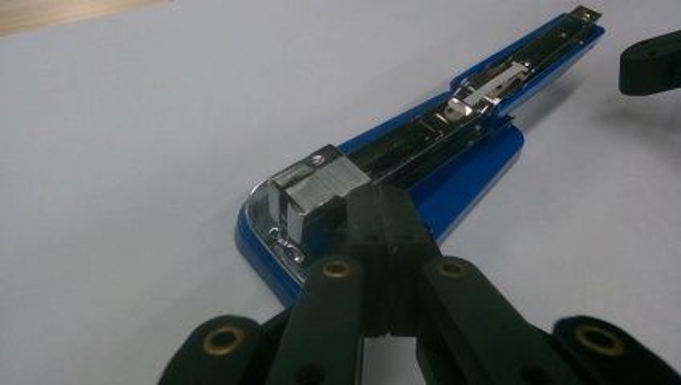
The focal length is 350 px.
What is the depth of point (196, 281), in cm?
11.4
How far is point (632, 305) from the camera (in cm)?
12.6
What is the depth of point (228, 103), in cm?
17.1
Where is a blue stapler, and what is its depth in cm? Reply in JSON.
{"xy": [444, 148], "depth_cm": 13.1}
